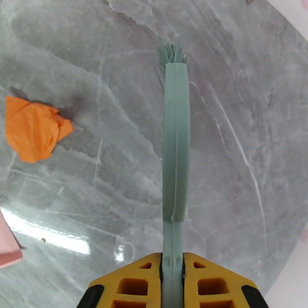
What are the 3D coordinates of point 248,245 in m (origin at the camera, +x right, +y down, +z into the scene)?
(0.153, 0.152, 0.304)

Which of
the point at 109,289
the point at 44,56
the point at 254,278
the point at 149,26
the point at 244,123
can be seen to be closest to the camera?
the point at 109,289

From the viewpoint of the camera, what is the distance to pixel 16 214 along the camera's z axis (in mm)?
200

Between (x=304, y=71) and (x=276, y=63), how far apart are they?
8.4cm

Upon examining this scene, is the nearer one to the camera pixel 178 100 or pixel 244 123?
pixel 178 100

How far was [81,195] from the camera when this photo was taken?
21.9 cm

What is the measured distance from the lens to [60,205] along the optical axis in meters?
0.214

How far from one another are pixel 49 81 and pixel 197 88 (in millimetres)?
164

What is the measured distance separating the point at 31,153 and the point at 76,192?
6.4cm

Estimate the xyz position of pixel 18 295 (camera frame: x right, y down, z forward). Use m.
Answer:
(-0.214, 0.213, 0.209)

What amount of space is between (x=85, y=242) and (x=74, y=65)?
0.648ft

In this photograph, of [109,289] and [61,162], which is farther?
[61,162]

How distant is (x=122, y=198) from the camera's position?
233 mm

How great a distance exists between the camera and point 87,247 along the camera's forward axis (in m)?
0.230

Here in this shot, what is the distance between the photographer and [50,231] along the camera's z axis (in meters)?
0.214

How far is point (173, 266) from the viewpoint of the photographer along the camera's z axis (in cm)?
7.2

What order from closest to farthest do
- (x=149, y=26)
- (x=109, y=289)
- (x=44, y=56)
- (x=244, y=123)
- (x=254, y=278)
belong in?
(x=109, y=289)
(x=44, y=56)
(x=149, y=26)
(x=244, y=123)
(x=254, y=278)

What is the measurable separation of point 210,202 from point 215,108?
4.73 inches

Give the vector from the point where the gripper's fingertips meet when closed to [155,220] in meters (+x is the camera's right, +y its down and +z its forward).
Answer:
(-0.008, 0.031, 0.159)

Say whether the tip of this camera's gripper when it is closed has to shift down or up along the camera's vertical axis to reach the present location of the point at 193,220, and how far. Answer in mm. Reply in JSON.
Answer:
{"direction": "down", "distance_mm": 36}

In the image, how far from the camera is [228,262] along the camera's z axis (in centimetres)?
29.8

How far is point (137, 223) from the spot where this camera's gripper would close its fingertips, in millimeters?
159

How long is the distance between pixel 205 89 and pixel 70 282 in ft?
0.997

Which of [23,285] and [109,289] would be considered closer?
[109,289]

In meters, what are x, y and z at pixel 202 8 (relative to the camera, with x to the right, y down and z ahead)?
(0.058, -0.187, 0.219)

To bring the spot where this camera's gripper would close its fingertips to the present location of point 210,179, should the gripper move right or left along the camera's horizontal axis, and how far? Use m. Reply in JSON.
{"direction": "right", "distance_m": 0.062}

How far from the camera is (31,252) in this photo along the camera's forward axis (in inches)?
8.28
